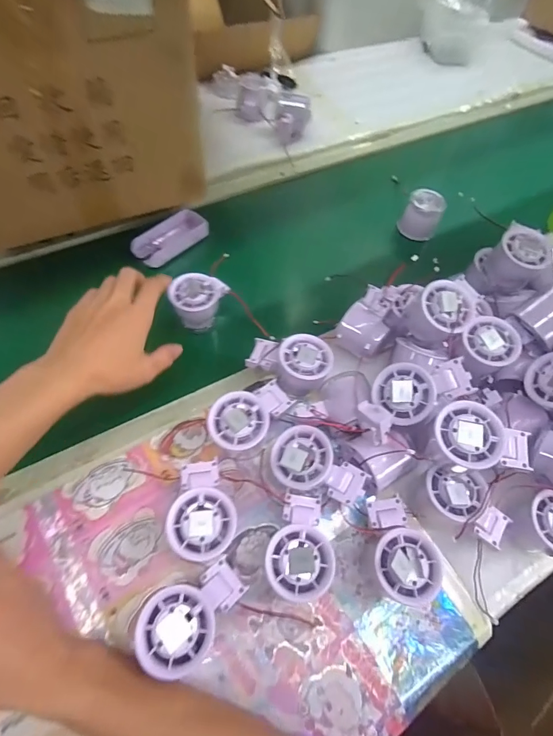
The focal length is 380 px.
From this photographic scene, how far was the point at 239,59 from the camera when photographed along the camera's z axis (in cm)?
78.5

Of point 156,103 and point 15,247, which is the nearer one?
point 156,103

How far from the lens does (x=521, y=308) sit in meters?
0.432

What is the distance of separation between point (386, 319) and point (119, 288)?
0.301m

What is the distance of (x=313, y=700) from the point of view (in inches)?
12.52

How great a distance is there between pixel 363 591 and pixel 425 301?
0.292 meters

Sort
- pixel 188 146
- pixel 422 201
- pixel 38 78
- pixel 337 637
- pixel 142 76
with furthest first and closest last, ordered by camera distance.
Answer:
pixel 422 201 > pixel 188 146 > pixel 142 76 > pixel 38 78 > pixel 337 637

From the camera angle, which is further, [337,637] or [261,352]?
[261,352]

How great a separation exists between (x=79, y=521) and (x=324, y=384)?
27.8 cm

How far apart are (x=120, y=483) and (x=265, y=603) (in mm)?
180

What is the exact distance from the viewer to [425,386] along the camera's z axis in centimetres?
35.4

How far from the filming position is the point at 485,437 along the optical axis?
32.5 centimetres

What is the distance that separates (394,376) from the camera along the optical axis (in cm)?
36.9

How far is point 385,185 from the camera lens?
67.9 cm

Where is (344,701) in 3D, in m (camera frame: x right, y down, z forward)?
(0.057, 0.281, 0.319)

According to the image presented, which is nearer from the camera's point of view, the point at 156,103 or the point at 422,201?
the point at 156,103

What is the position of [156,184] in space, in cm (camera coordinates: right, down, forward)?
(-16.2, -25.0, 51.4)

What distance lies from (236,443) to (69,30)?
1.390 ft

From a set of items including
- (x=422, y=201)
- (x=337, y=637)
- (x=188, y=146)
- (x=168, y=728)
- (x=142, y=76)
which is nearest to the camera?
(x=168, y=728)

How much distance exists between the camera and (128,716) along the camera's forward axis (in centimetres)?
28.4

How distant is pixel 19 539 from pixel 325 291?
630 mm

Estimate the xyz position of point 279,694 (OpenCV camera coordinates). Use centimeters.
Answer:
(0.2, 27.2, 31.5)

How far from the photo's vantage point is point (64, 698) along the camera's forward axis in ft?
0.926
